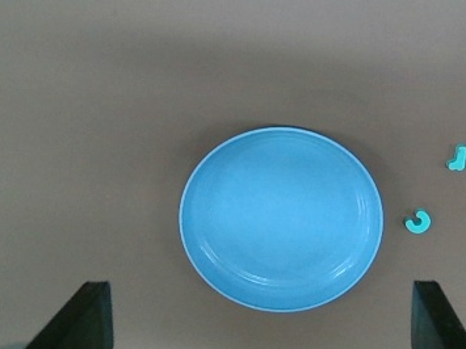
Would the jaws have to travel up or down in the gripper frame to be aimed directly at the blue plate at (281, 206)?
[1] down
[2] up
1
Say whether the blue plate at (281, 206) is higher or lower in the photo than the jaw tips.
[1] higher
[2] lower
1
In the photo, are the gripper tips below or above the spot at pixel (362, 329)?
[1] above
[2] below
1
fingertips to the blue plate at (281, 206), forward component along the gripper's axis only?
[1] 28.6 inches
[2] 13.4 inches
2
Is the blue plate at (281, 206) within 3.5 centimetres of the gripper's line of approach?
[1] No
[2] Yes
1
